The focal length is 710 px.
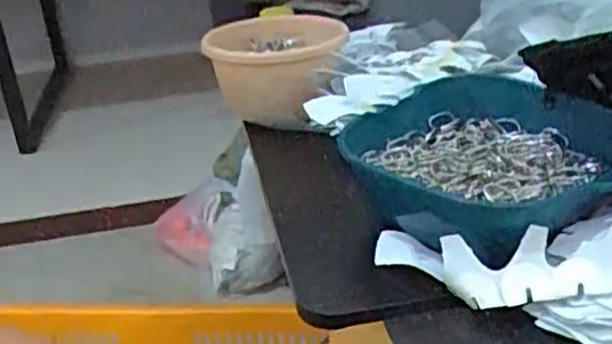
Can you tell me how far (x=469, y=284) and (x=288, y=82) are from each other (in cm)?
36.6

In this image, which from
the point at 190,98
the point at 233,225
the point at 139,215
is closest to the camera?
the point at 233,225

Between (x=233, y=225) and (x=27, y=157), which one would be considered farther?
(x=27, y=157)

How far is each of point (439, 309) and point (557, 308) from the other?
0.271ft

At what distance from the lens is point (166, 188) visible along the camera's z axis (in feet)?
7.041

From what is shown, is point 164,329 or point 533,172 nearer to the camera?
point 533,172

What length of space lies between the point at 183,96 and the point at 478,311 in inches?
77.89

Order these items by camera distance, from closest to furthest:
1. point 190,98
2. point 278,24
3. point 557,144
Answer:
1. point 557,144
2. point 278,24
3. point 190,98

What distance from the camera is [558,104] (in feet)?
2.114

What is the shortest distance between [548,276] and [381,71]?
32.9 cm

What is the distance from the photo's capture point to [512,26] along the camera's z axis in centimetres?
94.8

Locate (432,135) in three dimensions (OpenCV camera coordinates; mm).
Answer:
(120, -35, 670)

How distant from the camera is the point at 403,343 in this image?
1.655 ft

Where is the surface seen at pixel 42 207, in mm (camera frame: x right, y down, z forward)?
(-896, 120, 2395)

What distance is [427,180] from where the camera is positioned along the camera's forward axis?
23.85 inches

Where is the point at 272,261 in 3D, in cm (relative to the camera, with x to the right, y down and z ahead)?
(-7.5, 19.7, 156.2)

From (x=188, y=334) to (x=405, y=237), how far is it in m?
0.396

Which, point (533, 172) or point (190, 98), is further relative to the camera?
point (190, 98)

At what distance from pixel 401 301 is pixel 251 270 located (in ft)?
3.582

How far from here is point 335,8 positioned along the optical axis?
1.141 metres

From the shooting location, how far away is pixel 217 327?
2.804 feet

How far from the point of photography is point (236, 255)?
1.606 metres

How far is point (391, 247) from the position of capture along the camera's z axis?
0.581m
